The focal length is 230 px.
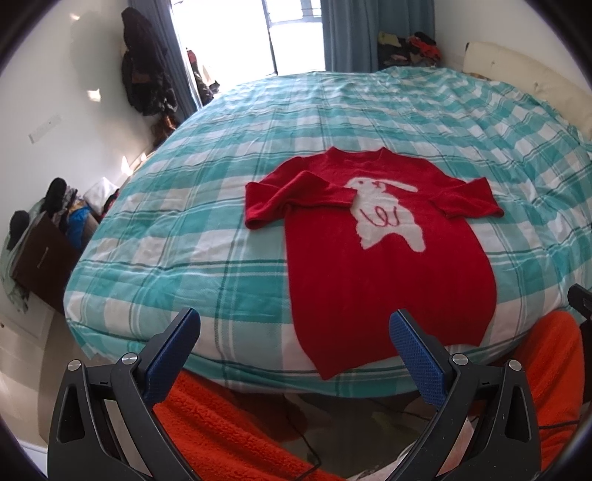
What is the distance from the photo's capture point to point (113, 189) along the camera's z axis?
1424mm

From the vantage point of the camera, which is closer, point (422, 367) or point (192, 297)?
point (422, 367)

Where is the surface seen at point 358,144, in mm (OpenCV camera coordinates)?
(177, -272, 559)

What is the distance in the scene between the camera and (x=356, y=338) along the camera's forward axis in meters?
0.26

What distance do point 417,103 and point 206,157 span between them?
3.059ft

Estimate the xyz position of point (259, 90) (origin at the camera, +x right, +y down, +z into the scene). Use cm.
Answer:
(-19.4, -89.7, 109.8)

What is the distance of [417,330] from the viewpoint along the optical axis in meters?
0.09

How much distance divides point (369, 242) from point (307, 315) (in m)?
0.15

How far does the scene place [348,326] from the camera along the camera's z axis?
268 millimetres

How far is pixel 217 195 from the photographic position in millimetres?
488

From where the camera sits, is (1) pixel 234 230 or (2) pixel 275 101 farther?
(2) pixel 275 101

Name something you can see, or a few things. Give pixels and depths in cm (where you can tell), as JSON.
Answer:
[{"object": "small red sweater", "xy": [389, 274], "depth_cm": 29.7}, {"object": "window", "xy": [237, 40]}, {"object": "teal plaid bed", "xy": [207, 207], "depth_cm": 46.9}]

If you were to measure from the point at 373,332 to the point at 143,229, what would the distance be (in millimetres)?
528

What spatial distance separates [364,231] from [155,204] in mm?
513

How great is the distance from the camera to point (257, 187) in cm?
44.7

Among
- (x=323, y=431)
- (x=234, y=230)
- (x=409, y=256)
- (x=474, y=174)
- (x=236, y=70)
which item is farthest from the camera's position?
(x=236, y=70)

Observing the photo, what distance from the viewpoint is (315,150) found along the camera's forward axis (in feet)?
1.82

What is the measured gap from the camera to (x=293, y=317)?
284 millimetres
